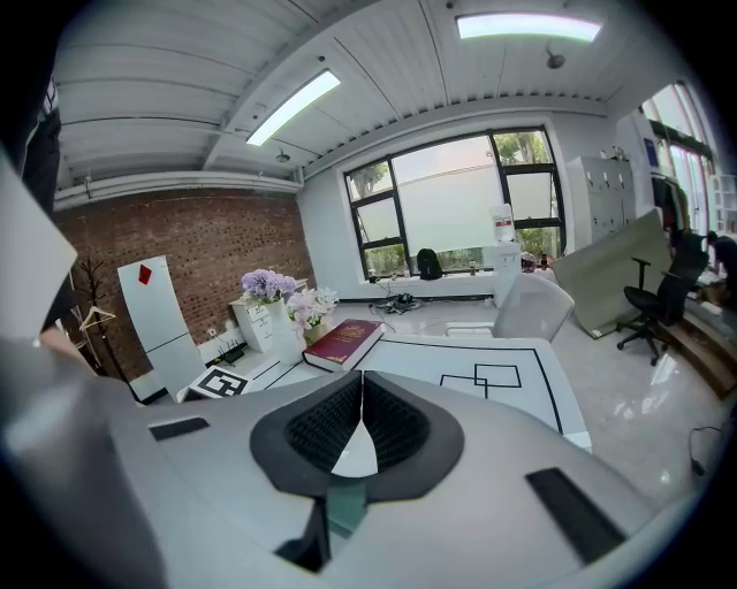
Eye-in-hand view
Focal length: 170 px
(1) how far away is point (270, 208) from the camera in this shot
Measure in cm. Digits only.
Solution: 291.7
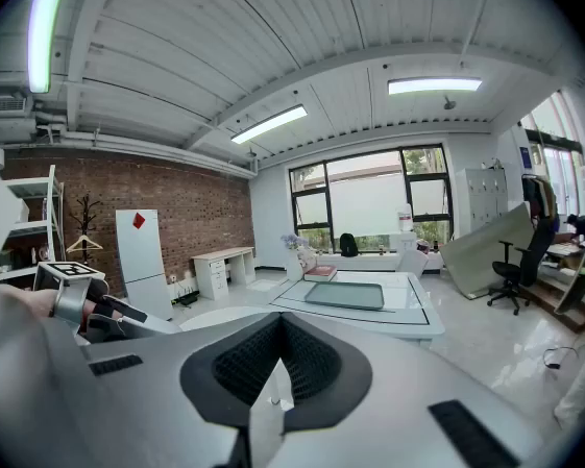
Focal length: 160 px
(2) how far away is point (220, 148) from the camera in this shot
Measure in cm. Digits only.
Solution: 300.0
